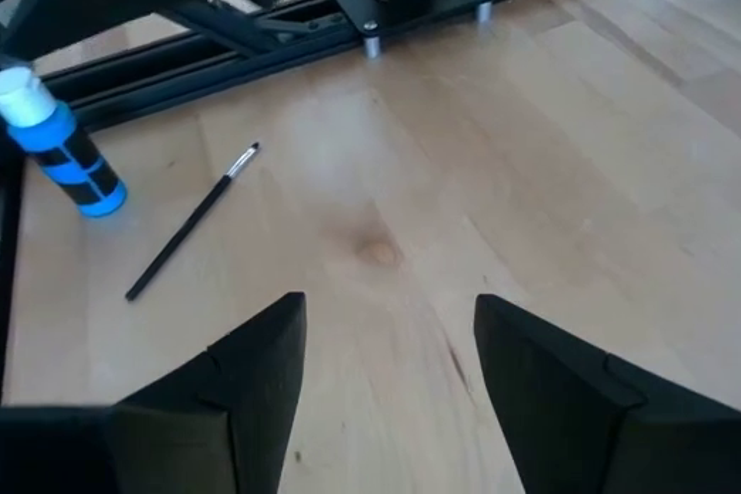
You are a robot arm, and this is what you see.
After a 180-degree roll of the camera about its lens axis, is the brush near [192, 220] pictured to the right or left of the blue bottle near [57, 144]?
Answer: left
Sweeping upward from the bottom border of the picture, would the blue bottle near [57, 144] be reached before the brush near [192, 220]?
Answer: no
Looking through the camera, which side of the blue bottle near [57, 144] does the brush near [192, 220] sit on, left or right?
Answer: right
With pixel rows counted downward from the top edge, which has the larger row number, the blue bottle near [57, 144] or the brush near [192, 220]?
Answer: the brush
